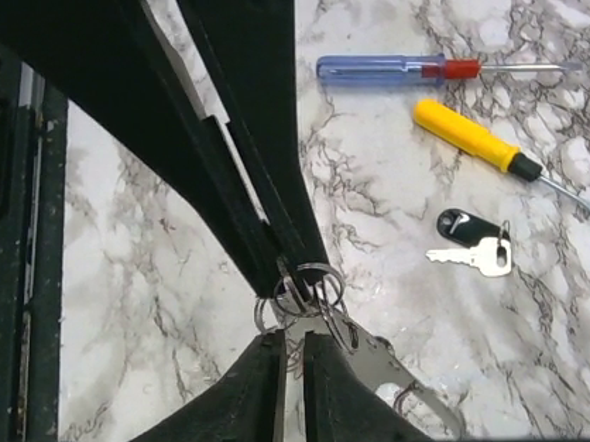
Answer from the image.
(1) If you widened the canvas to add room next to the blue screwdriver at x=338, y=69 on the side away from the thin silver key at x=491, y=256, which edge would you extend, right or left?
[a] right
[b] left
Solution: b
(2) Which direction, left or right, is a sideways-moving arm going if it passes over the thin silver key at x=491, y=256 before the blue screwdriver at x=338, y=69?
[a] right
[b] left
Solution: b
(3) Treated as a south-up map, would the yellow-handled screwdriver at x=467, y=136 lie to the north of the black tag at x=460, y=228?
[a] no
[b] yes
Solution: a
